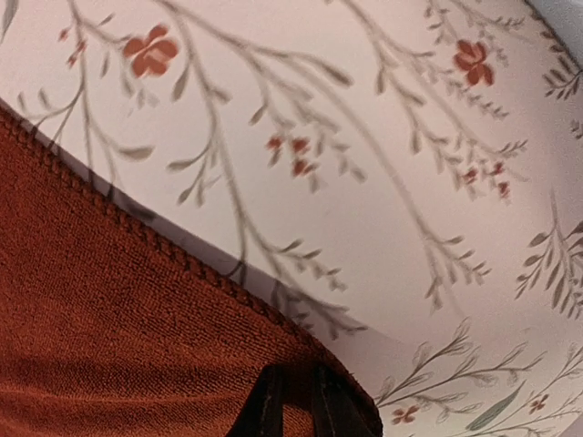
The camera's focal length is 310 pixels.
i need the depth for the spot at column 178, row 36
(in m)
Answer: 0.068 m
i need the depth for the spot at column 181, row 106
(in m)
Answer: 0.073 m
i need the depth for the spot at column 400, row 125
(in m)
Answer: 0.075 m
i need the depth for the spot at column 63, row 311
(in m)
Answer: 0.079 m
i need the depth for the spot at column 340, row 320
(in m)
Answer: 0.088 m
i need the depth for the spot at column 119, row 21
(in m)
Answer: 0.066 m
